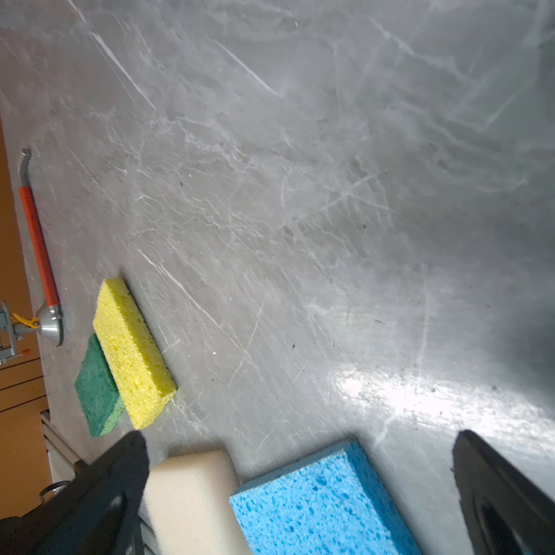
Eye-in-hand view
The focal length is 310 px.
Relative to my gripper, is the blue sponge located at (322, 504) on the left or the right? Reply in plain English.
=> Relative to the gripper, the blue sponge located at (322, 504) is on the right.
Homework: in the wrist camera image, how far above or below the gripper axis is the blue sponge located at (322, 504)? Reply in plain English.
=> In gripper coordinates, the vertical delta from the gripper's pointing axis to the blue sponge located at (322, 504) is 9.1 cm down.
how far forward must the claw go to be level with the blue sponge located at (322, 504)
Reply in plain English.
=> Depth-wise, along the approach, the blue sponge located at (322, 504) lies in front of the fingers by 3.4 cm.
